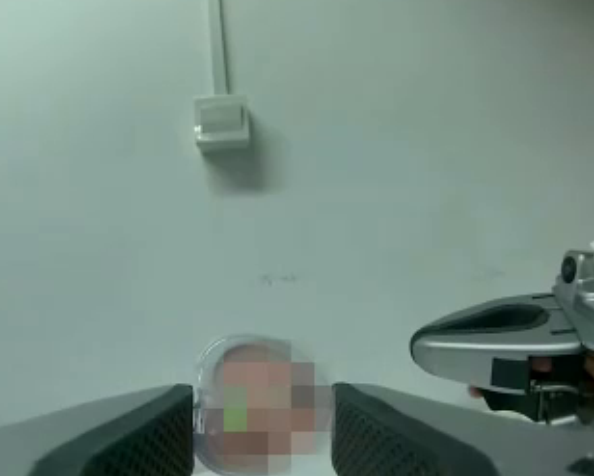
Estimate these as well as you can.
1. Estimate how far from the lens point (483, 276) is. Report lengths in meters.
About 0.538 meters
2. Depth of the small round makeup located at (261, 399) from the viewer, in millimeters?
About 95 millimeters
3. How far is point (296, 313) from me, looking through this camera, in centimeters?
About 47.7 centimeters
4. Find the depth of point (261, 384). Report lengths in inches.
About 3.8 inches
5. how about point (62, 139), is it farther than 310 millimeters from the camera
Yes
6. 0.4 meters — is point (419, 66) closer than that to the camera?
No
